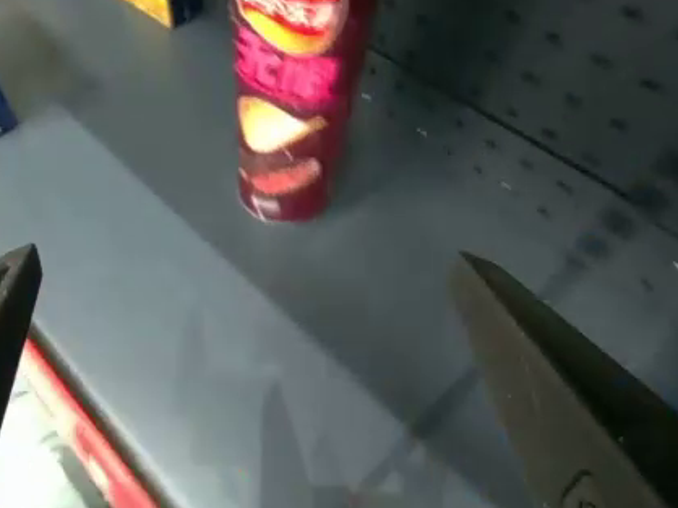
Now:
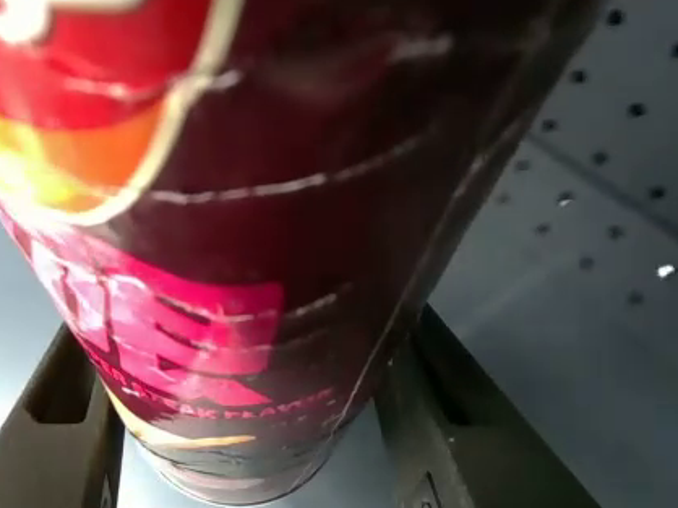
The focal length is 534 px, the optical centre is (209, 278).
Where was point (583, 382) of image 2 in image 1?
[458, 224]
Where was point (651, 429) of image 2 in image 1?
[503, 248]
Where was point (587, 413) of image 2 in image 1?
[462, 243]
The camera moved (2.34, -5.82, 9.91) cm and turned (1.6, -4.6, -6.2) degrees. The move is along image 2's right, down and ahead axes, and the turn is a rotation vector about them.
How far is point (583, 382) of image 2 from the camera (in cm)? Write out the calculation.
Match in image 1: (458, 224)
Lens distortion: small
Corrected for the turn = (458, 224) rotated by (-1.6, 4.6, 6.2) degrees = (516, 268)
Disparity in y = 268 - 382 = -114 px
Pixels from centre = 268 - 278 = -10 px
Depth = (focal length * move down - pixels from centre * move ahead) / disparity = (534 * (-5.82) - (-10) * 9.91) / (-114) = (-3107.88 - (-99.1)) / (-114) = -3008.78 / (-114) = 26.4 cm
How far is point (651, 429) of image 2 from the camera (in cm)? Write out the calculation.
Match in image 1: (503, 248)
Lens distortion: small
Corrected for the turn = (503, 248) rotated by (-1.6, 4.6, 6.2) degrees = (562, 298)
Disparity in y = 298 - 429 = -131 px
Pixels from centre = 298 - 278 = 20 px
Depth = (focal length * move down - pixels from centre * move ahead) / disparity = (534 * (-5.82) - 20 * 9.91) / (-131) = (-3107.88 - 198.2) / (-131) = -3306.08 / (-131) = 25.2 cm
